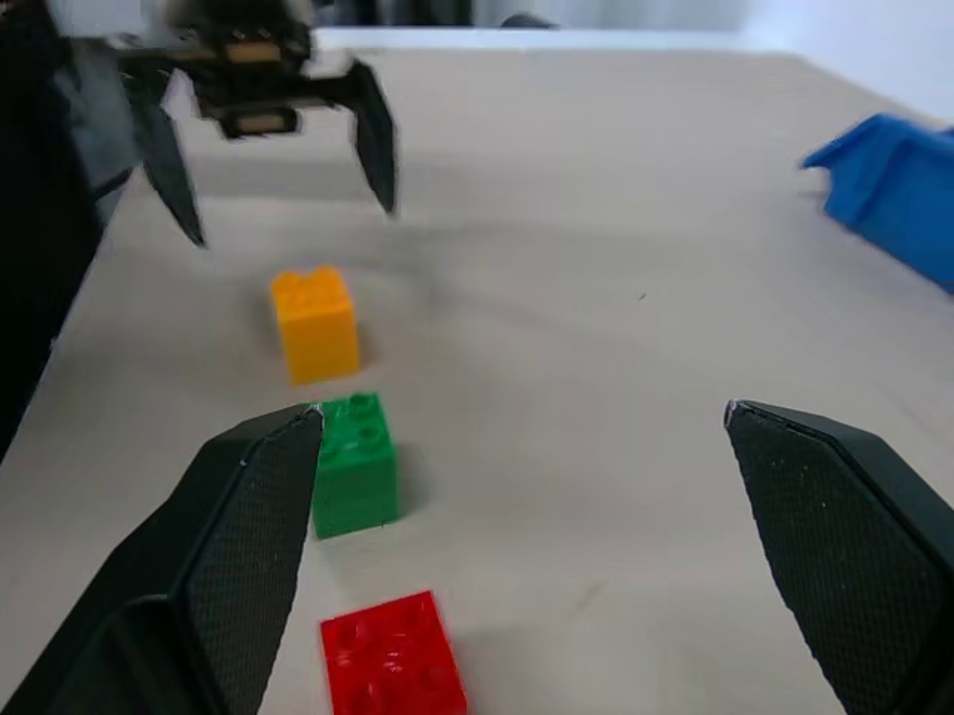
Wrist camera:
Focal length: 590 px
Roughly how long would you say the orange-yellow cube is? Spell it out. two inches
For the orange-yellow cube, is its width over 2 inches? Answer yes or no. no
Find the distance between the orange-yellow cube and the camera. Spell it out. nine inches
